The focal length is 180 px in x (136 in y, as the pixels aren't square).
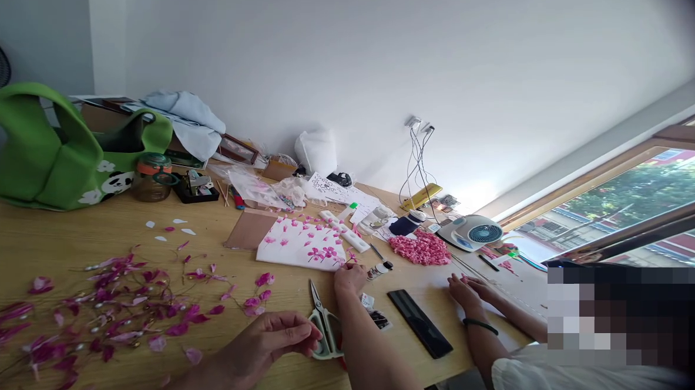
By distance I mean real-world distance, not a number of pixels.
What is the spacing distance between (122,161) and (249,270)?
1.407 feet

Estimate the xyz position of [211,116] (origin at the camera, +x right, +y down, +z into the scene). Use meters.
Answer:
(-0.484, -0.376, 0.564)

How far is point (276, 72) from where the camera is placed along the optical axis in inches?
64.11

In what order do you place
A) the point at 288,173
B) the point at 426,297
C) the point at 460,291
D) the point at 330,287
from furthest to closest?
1. the point at 288,173
2. the point at 460,291
3. the point at 426,297
4. the point at 330,287

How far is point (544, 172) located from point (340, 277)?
12.100 ft

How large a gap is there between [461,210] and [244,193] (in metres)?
2.533

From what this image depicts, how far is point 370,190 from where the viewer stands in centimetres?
166.4

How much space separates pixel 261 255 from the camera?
0.418 m

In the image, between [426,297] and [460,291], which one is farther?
[460,291]

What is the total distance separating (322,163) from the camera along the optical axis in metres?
1.150

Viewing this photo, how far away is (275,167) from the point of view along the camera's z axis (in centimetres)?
83.9

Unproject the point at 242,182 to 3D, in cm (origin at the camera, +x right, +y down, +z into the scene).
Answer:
(-35.9, -5.5, 56.9)

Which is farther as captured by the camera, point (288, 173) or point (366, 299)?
point (288, 173)

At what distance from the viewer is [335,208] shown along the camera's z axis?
918 mm

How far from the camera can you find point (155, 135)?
1.094 feet

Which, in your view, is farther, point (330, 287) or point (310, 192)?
point (310, 192)

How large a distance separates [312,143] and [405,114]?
0.798m

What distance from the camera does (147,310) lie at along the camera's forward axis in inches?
8.77

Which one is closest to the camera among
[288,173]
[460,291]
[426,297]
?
[426,297]

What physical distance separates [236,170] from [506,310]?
1223mm

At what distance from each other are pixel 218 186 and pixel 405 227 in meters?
0.879

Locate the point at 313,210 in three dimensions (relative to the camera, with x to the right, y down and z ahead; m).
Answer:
(-0.151, 0.088, 0.796)

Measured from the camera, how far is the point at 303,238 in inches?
20.14
